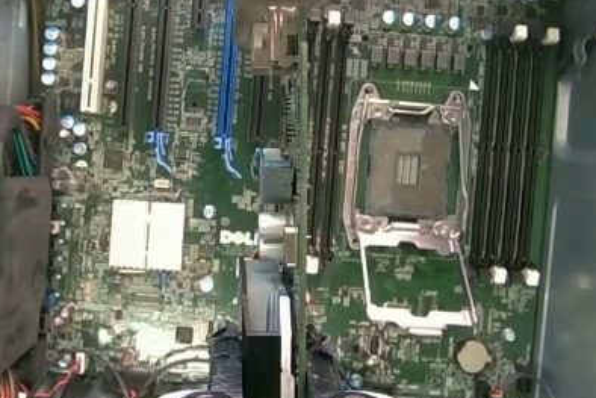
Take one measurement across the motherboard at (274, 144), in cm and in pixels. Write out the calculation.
Actual size ≈ 30.3 cm
Edges: (59, 128), (546, 165)
Apparent size = √((546 − 59)² + (165 − 128)²) = 488 px
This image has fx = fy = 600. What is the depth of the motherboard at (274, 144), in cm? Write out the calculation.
Distance from the camera = focal length × actual size ÷ apparent size = 600 × 30.3 ÷ 488 = 37.3 cm
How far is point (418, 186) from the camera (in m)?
0.370
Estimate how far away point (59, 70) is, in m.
0.362
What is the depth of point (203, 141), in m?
0.368
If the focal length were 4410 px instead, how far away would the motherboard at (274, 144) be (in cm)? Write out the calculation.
Distance from the camera = focal length × actual size ÷ apparent size = 4410 × 30.3 ÷ 488 = 273.8 cm
